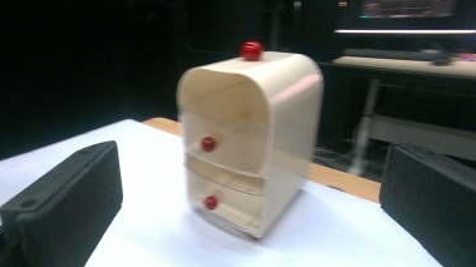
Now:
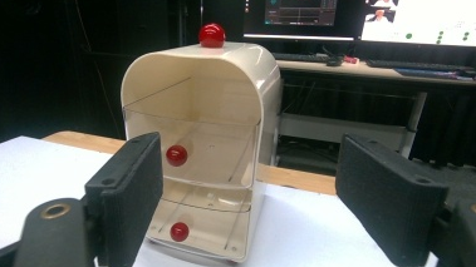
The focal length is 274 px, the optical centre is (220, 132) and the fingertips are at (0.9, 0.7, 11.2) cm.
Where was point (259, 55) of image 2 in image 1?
[286, 68]
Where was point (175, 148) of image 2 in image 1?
[208, 138]
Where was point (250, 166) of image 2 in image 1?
[266, 160]
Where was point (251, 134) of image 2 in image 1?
[263, 134]
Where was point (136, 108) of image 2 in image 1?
[189, 107]
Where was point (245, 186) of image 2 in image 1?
[258, 174]
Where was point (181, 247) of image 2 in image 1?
[215, 216]
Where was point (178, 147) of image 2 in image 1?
[211, 138]
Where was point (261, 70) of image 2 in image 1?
[284, 83]
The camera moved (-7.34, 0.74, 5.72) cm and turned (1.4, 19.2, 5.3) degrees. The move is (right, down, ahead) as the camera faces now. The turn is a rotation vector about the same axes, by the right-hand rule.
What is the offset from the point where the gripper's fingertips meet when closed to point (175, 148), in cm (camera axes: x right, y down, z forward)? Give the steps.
In image 1: (208, 138)
Lens distortion: small
Without the rotation = (208, 138) rotated by (-1.4, -19.2, -5.3) degrees = (112, 151)
Disparity in x = 112 - 175 = -63 px
Pixels from centre = 112 - 220 = -108 px
Depth = (focal length * move right - pixels from centre * move ahead) / disparity = (274 * (-7.34) - (-108) * 5.72) / (-63) = (-2011.16 - (-617.76)) / (-63) = -1393.4 / (-63) = 22.1 cm
Right of the camera = (x - centre x) * depth / focal length = (175 - 220) * 22.1 / 274 = -3.6 cm
Down from the camera = (y - centre y) * depth / focal length = (148 - 132) * 22.1 / 274 = 1.3 cm
Offset = (right, down, depth) - fingertips = (-3.6, 1.3, 22.1) - (0.9, 0.7, 11.2) = (-4.5, 0.6, 10.9) cm
If I closed now, would that point be between the fingertips? no
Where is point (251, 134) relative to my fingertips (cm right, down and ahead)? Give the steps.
In image 1: (263, 134)
Lens distortion: small
Without the rotation = (263, 134) rotated by (-1.4, -19.2, -5.3) degrees = (171, 141)
Disparity in x = 171 - 251 = -80 px
Pixels from centre = 171 - 220 = -49 px
Depth = (focal length * move right - pixels from centre * move ahead) / disparity = (274 * (-7.34) - (-49) * 5.72) / (-80) = (-2011.16 - (-280.28)) / (-80) = -1730.88 / (-80) = 21.6 cm
Right of the camera = (x - centre x) * depth / focal length = (251 - 220) * 21.6 / 274 = 2.4 cm
Down from the camera = (y - centre y) * depth / focal length = (134 - 132) * 21.6 / 274 = 0.2 cm
Offset = (right, down, depth) - fingertips = (2.4, 0.2, 21.6) - (0.9, 0.7, 11.2) = (1.5, -0.5, 10.4) cm
If I closed now, would that point be between the fingertips? no
